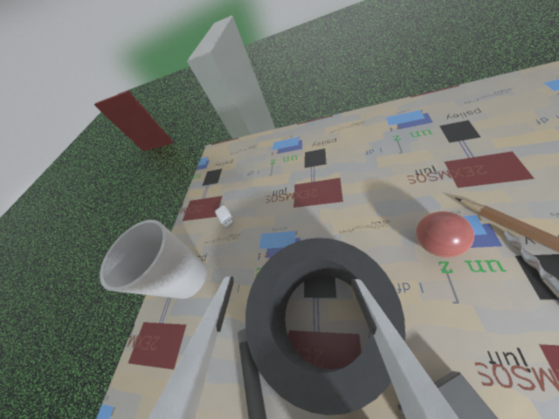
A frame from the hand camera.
how to center the jaws on the block? left or right, up or down, how much
=> 10.6cm right, 7.4cm down
The gripper tips — how far from the cup?
=> 13.6cm
The gripper must shift which way to line up with the drill bit, left or right?
=> right
